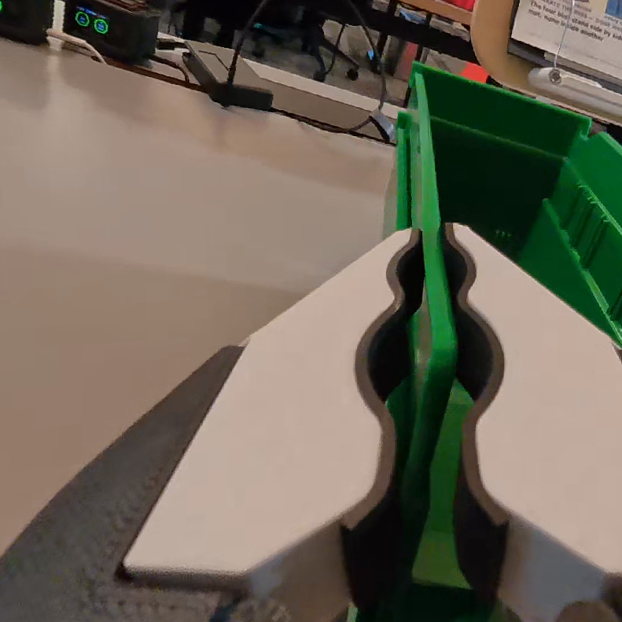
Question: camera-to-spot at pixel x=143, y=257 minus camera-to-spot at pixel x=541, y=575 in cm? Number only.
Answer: 31.5

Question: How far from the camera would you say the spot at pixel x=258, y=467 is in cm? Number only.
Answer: 7.9

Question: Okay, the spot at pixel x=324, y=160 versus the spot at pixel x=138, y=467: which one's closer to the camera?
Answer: spot at pixel x=138, y=467

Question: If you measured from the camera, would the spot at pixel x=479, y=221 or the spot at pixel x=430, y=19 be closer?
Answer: spot at pixel x=479, y=221

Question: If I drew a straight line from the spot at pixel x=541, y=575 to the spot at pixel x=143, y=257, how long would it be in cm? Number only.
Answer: 34.0

